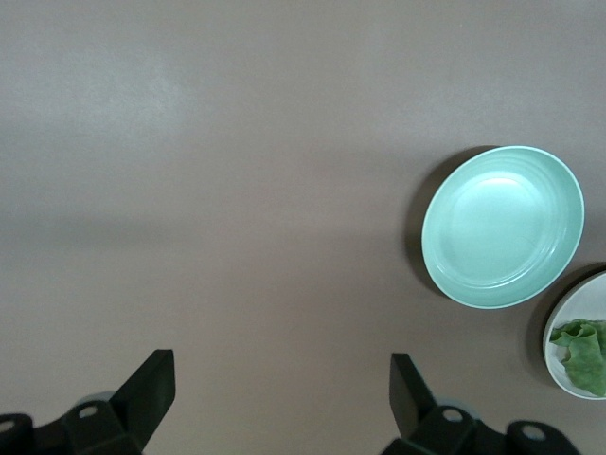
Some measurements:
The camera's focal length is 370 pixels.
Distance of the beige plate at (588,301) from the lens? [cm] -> 48.6 cm.
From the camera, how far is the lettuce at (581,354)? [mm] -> 482 mm.
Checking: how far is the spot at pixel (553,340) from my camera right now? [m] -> 0.486 m.
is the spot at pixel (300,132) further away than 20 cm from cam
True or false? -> True.
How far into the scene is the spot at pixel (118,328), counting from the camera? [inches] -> 17.8 in.
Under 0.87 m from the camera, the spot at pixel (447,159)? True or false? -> True.
